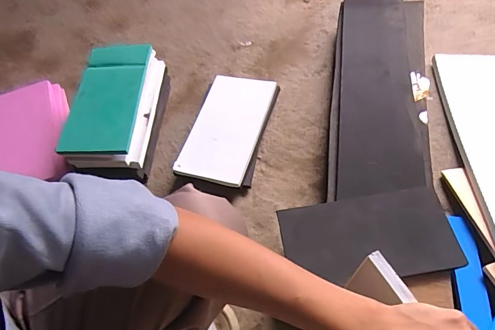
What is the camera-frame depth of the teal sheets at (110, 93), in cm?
76.0
